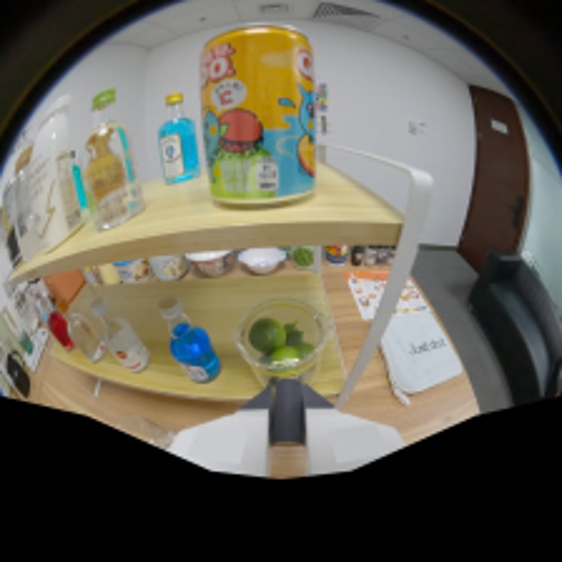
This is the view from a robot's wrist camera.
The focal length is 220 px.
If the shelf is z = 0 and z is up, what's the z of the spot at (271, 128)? Around 36mm.
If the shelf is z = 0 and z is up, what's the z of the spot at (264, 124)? Around 38mm.
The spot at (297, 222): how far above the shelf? Around 0mm.
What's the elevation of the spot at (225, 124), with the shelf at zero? Around 40mm.
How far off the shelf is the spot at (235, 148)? Around 29mm.
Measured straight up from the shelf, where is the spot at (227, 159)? Around 24mm.
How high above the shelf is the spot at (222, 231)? Around 0mm.
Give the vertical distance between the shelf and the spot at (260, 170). Around 18mm.
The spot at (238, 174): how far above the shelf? Around 17mm.
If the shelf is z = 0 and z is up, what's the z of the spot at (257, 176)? Around 16mm.
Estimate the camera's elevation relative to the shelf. Around 32mm.
